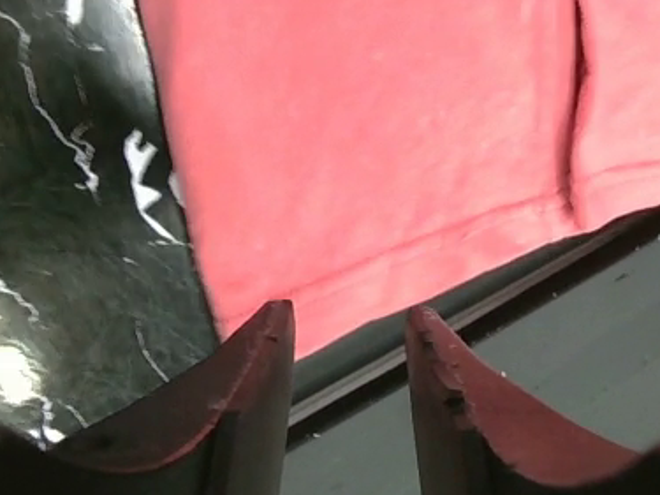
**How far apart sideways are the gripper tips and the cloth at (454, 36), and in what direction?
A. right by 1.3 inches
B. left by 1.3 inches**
A.

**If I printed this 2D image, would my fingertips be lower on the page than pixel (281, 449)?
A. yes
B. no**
B.

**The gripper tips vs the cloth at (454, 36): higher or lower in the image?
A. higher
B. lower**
B.

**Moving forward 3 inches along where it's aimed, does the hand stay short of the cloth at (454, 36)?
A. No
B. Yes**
B.

